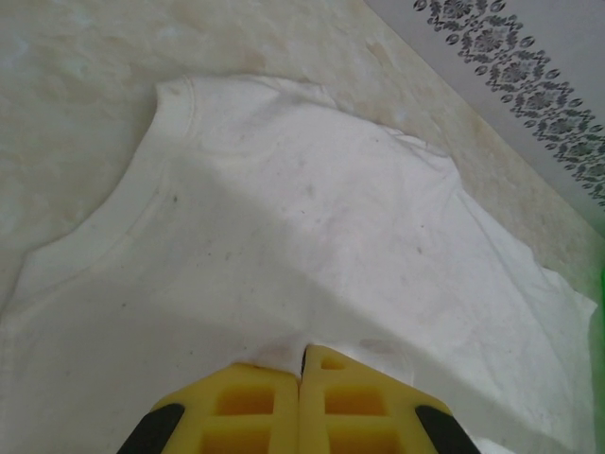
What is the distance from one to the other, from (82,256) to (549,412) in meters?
0.534

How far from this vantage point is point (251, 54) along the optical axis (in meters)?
0.319

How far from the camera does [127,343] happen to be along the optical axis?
21.5 cm

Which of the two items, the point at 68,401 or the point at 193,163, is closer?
the point at 68,401

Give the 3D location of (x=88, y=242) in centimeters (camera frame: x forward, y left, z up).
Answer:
(21.5, 12.1, -0.7)

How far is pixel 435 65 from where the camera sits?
18.88 inches

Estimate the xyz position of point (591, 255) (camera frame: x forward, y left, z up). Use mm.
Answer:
(646, -519, -45)

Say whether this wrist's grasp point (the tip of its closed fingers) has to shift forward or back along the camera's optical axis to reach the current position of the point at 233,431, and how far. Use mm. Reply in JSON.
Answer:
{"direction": "back", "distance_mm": 35}

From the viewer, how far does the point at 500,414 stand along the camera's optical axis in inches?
15.41

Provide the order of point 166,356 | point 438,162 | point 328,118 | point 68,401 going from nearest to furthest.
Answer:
point 68,401
point 166,356
point 328,118
point 438,162

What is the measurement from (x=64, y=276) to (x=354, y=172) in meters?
0.235

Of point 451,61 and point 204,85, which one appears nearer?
point 204,85

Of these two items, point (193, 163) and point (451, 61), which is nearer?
point (193, 163)

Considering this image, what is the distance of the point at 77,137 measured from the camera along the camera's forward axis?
22.5 centimetres

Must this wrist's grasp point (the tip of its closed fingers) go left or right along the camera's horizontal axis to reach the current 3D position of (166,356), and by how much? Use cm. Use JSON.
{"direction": "left", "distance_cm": 7.9}

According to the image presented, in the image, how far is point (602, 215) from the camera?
2.118 feet

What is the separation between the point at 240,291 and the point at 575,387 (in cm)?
51.3

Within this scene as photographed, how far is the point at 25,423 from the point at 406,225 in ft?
1.073

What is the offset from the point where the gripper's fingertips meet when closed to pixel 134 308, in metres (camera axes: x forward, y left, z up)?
(0.127, 0.097, -0.013)

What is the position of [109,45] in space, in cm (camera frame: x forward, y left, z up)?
(25.0, 12.7, 12.5)

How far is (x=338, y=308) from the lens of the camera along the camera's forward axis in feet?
0.991

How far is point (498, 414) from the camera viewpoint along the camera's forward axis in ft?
1.277

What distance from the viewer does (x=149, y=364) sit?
21.8 centimetres

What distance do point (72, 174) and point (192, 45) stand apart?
0.139m

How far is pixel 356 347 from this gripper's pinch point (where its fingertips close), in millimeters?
219

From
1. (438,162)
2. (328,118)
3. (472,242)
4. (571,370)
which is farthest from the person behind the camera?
(571,370)

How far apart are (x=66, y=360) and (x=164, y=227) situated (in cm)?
9.3
